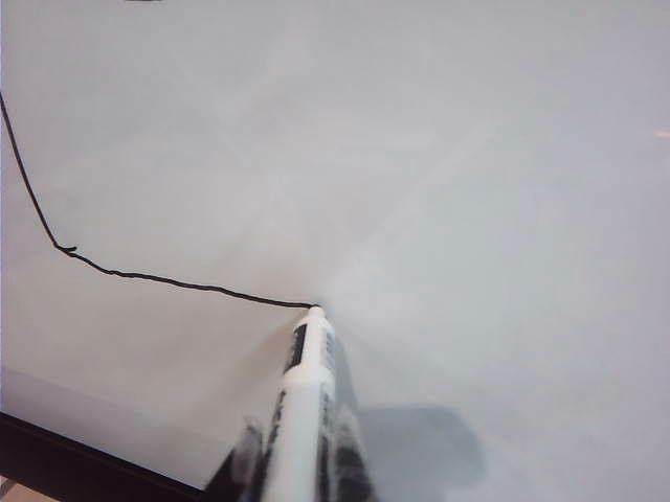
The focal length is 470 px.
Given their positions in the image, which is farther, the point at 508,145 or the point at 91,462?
the point at 91,462

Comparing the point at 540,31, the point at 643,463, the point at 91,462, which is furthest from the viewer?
the point at 91,462

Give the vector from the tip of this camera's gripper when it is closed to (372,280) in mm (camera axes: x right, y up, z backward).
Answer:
(20, 26, -73)

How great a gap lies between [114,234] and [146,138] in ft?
0.183

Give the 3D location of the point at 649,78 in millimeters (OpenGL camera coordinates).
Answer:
(71, 39, -110)

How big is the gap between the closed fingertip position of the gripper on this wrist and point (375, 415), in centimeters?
11.5

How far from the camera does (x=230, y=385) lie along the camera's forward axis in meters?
0.233

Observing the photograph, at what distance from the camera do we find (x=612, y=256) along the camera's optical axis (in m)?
0.133

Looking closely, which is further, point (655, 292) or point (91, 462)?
point (91, 462)

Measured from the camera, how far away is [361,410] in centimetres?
20.4

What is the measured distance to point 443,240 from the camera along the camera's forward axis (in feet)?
0.492

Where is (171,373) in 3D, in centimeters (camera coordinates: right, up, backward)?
(-8.8, -6.5, -24.8)

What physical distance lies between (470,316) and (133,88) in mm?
142

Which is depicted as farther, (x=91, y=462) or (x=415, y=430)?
(x=91, y=462)

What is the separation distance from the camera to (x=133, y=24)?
0.515 feet

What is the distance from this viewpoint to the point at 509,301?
0.500 feet

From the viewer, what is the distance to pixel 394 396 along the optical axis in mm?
193

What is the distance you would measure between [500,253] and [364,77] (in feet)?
0.216

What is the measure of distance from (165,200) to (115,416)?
17.5 centimetres

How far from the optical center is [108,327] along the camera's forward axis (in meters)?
0.249

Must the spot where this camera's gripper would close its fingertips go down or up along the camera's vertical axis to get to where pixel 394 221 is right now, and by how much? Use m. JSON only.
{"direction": "up", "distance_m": 0.046}

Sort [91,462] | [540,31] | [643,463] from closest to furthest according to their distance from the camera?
[540,31] < [643,463] < [91,462]

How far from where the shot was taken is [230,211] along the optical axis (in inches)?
7.06

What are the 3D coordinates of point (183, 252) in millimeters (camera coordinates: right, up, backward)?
(-66, -1, -201)

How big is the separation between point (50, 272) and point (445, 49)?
0.731ft

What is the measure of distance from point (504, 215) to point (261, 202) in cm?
8.3

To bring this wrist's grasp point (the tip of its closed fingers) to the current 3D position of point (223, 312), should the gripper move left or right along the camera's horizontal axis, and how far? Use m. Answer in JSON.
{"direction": "left", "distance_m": 0.043}
